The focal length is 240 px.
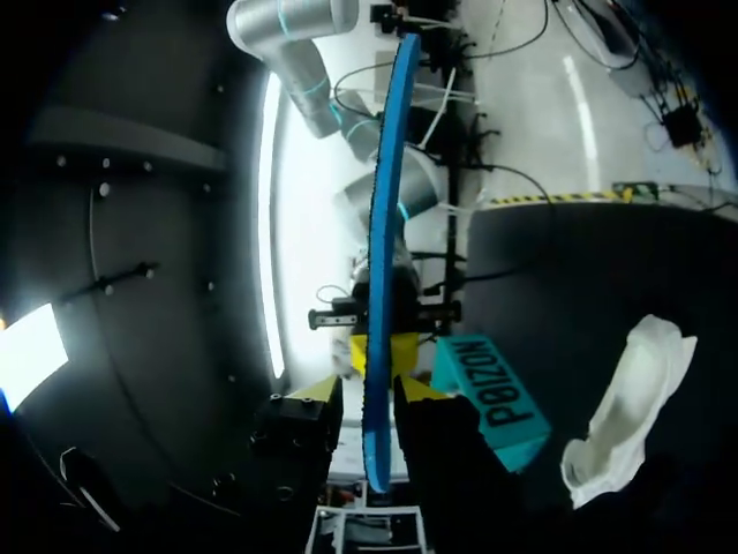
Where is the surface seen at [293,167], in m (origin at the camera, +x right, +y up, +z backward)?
(-1.011, 1.513, -2.806)

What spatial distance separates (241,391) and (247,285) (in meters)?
1.875

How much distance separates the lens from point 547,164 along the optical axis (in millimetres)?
1136

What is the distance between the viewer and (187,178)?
204.3 centimetres

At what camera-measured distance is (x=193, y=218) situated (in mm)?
2313

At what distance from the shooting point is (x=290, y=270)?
3153 millimetres

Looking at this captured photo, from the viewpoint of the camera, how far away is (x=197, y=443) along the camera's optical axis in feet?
6.670

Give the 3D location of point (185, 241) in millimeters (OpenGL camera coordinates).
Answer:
(-2179, 495, -2215)

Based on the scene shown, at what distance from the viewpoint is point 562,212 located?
13.30 inches

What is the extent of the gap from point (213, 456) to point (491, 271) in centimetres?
395.0

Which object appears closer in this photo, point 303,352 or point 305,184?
point 305,184

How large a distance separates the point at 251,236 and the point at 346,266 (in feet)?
4.127

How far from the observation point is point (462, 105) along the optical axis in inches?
89.28

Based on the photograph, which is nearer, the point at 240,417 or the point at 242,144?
the point at 242,144

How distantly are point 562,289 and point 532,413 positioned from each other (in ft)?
0.830

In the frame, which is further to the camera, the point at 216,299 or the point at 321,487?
the point at 216,299

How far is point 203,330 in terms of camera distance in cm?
262.7

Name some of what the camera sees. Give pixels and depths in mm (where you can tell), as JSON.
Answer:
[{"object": "white shoe", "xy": [629, 404]}, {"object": "insole", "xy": [386, 208]}, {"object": "teal shoebox", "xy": [490, 387], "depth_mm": 454}]
